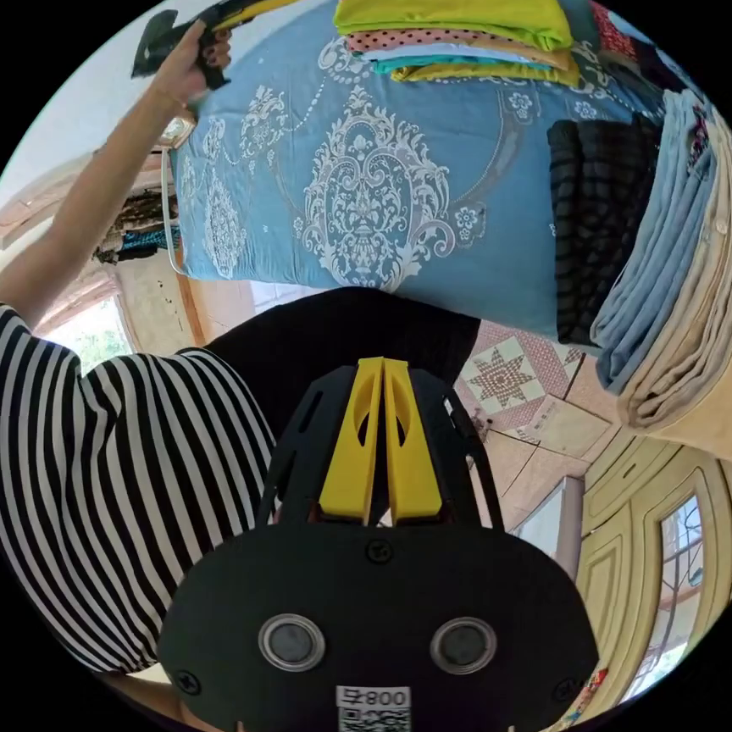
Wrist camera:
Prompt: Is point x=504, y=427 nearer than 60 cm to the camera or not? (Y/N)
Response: N

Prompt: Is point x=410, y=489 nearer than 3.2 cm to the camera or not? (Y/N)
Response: N

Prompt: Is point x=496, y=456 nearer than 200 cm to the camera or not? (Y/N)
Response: Y

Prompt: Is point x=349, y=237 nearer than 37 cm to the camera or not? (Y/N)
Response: N

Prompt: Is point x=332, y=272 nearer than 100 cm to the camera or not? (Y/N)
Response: Y

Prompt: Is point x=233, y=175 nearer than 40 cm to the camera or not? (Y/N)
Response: N

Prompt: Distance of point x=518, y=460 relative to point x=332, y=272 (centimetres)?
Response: roughly 123.1 cm

